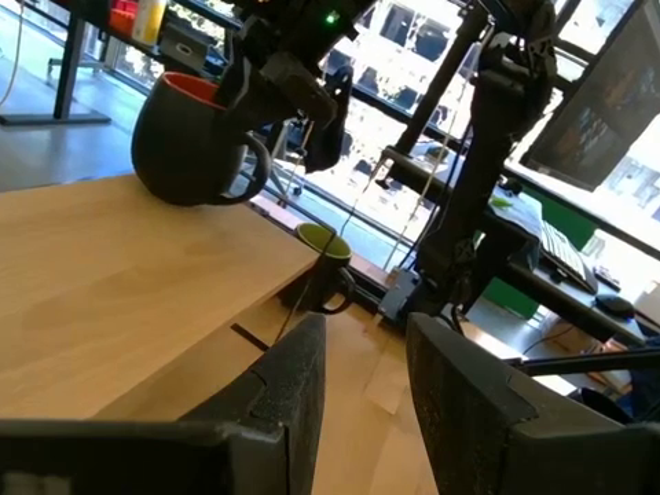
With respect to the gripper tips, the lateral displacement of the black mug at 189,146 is 0.13 m to the left.
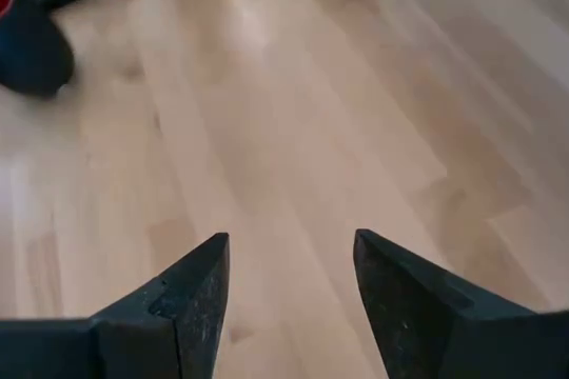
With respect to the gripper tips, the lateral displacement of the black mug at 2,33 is 0.28 m to the left.
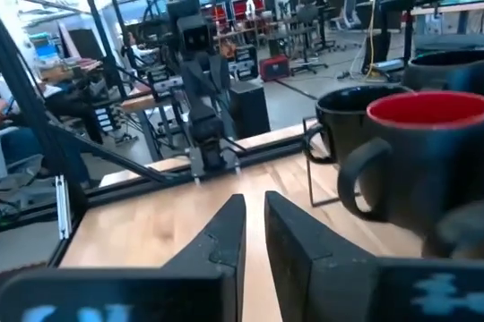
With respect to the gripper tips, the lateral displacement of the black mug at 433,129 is 0.14 m to the right.
